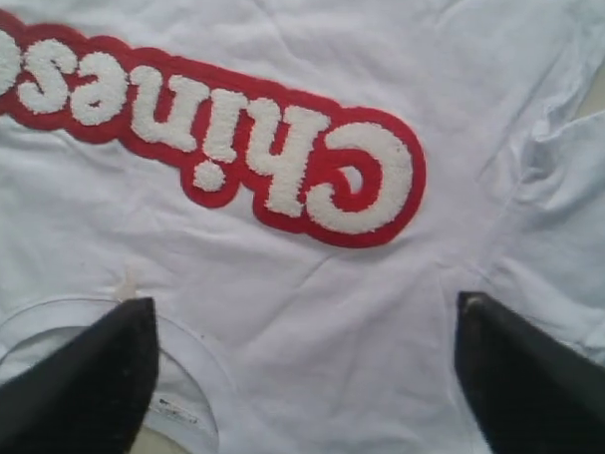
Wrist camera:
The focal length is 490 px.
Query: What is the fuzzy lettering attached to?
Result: A white shirt
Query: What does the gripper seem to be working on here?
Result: Handling or folding a garment
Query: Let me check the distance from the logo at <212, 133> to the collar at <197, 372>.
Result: 157mm
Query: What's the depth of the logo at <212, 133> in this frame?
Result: 303mm
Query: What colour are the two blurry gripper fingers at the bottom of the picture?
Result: The gripper fingers are black.
